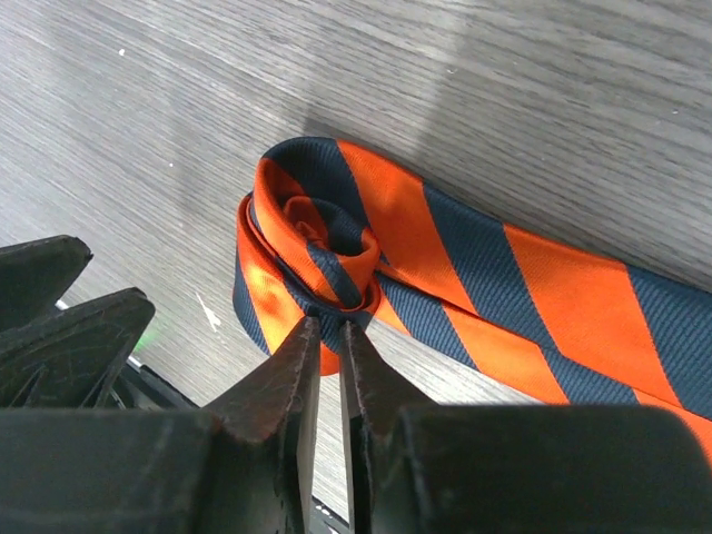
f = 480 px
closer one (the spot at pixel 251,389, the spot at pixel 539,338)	the spot at pixel 251,389
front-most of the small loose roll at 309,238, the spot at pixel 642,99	the spot at pixel 642,99
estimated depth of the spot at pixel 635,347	12.5 centimeters
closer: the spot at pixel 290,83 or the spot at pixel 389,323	the spot at pixel 290,83
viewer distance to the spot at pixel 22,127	25.2 centimeters
